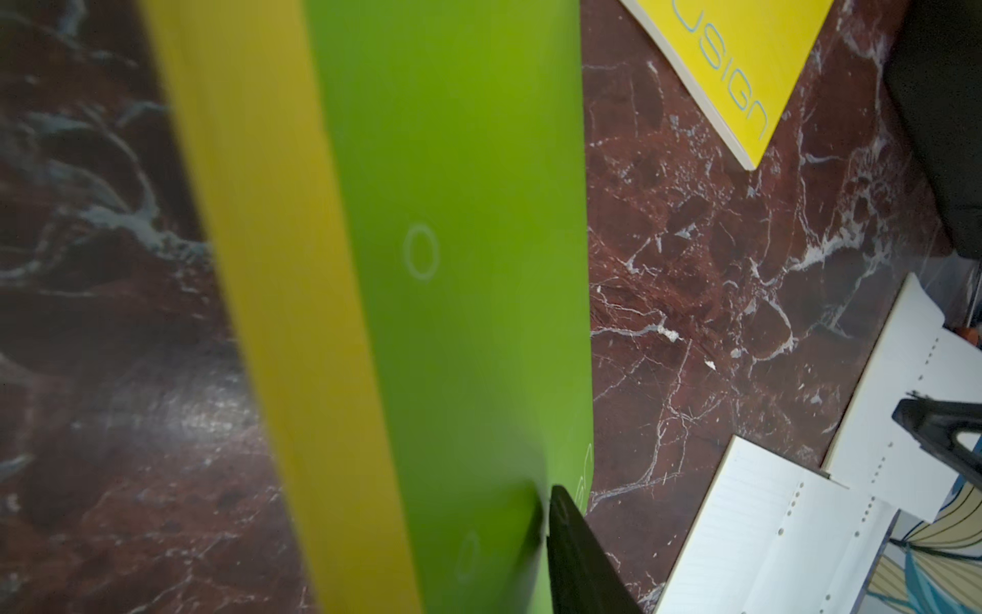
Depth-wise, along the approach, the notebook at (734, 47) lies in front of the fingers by 5.9 inches.
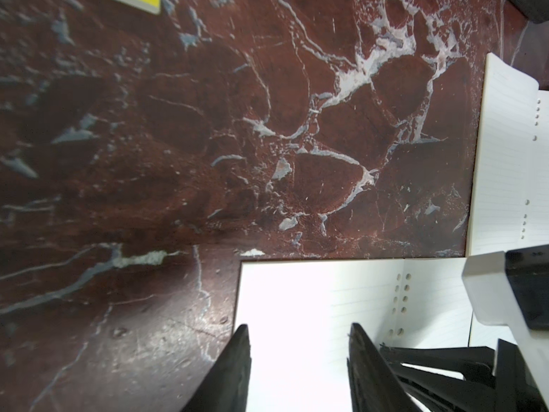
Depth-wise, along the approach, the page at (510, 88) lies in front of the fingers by 9.9 inches.
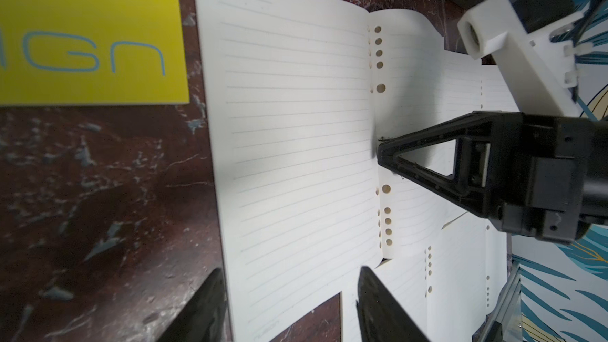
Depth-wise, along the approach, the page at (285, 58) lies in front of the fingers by 3.9 inches.
